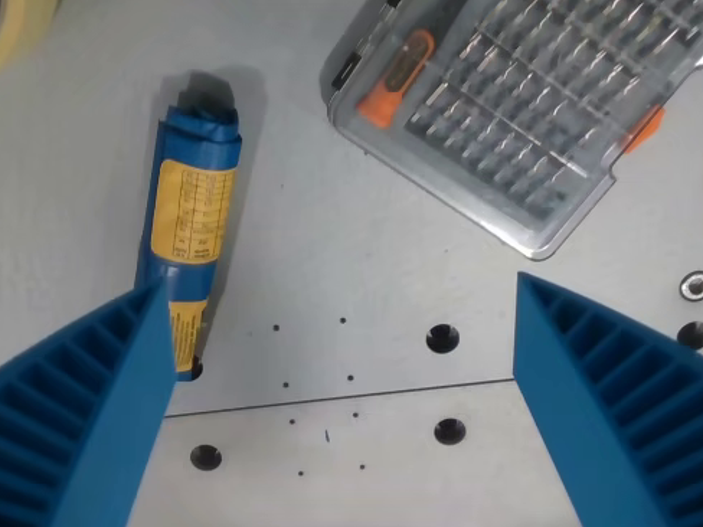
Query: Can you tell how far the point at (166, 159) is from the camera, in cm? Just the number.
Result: 40.2
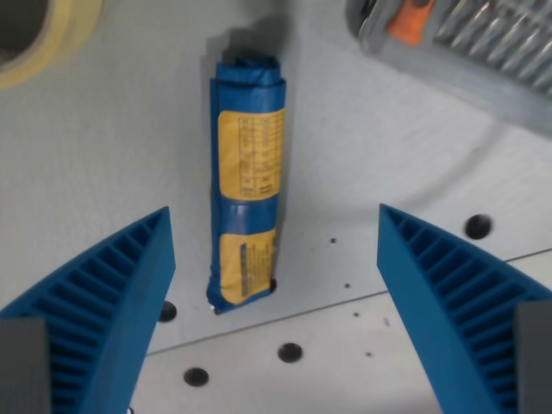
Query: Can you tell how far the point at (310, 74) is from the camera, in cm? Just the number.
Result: 28.2
